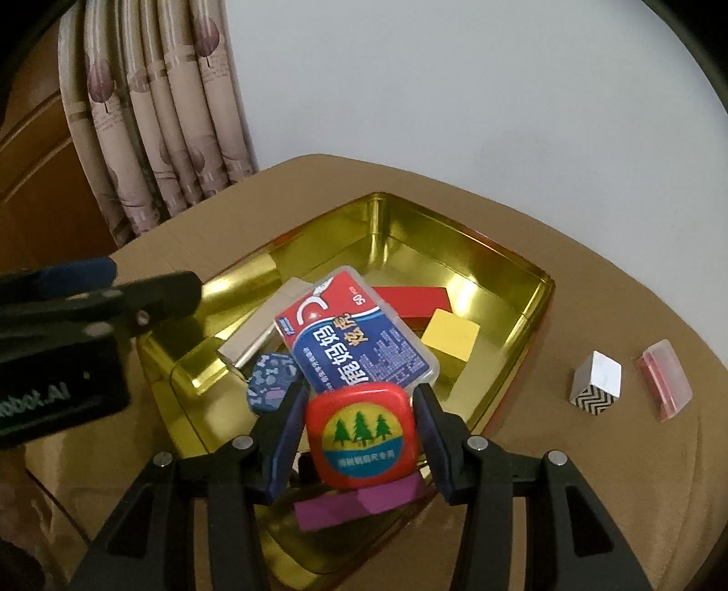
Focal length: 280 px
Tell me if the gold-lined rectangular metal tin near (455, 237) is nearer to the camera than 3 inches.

no

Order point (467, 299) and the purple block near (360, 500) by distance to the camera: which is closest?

the purple block near (360, 500)

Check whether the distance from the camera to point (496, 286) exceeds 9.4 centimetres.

yes

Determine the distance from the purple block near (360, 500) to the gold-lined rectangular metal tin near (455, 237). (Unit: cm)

19.6 centimetres

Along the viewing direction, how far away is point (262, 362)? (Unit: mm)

155 millimetres

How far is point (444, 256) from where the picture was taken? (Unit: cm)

23.1 centimetres

